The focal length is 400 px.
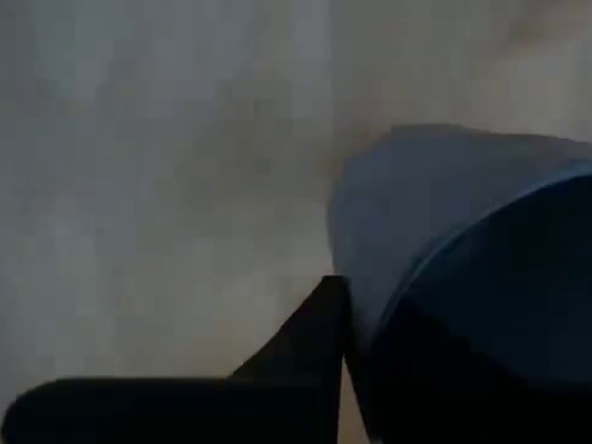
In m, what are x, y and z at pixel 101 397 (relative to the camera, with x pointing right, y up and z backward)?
(-0.016, -0.015, -0.034)

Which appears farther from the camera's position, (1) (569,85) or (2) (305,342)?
(1) (569,85)

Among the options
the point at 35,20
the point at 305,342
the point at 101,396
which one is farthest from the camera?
the point at 35,20

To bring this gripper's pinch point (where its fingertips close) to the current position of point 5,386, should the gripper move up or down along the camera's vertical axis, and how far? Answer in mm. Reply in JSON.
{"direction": "down", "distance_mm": 66}

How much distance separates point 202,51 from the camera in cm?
18.9

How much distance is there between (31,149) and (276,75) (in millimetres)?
119

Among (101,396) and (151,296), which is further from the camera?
(151,296)

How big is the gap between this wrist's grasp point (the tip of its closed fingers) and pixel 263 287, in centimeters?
11.6

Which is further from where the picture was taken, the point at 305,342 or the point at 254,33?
the point at 254,33

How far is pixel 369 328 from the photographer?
0.259 feet

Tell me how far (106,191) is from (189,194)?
39 mm

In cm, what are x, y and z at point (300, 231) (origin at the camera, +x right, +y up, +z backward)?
(0.2, -0.5, -21.5)

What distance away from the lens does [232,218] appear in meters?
0.208

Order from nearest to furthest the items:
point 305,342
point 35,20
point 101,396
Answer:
point 101,396
point 305,342
point 35,20

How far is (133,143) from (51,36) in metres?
0.056

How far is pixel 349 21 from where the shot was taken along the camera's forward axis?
195 millimetres

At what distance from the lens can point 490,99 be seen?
215 millimetres

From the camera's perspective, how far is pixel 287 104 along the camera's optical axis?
7.85 inches

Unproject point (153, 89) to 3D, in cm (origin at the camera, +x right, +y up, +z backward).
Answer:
(-6.6, 6.2, -18.9)

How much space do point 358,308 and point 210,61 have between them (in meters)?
0.151

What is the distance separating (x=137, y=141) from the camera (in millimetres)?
193

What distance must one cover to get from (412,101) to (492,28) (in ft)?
0.189

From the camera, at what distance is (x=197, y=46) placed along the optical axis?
7.39 inches

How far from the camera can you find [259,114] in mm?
198

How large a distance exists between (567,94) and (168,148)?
22.2 cm

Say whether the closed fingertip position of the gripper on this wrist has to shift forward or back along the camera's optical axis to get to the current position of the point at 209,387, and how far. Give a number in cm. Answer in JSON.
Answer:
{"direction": "back", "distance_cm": 7.5}

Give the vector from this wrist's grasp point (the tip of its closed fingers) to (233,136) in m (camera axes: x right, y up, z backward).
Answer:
(-0.046, 0.061, -0.091)
